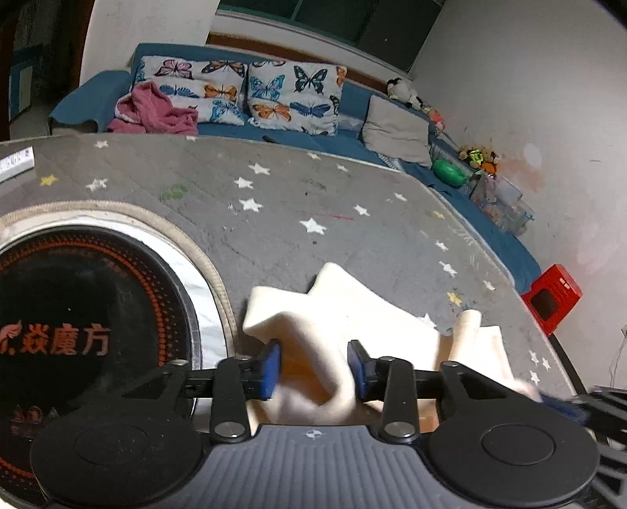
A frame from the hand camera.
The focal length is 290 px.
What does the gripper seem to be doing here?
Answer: It seems to be handling a cream cloth on the tabletop, perhaps to pick it up or fold it.
From where this photo was taken, how far away is the surface at (x=236, y=147)? Answer in centimetres.
Answer: I'd estimate 39.8 centimeters.
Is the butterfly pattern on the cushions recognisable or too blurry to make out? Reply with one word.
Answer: Recognisable
In terms of distance from the camera, by what margin does the surface at (x=537, y=231) exceed the surface at (x=140, y=271)? Answer in centimetres.
Answer: The surface at (x=537, y=231) sits 141.8 centimeters further back.
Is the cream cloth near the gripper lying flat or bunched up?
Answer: Bunched up
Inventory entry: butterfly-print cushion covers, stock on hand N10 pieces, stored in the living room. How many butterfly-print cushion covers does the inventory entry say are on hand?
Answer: N10 pieces
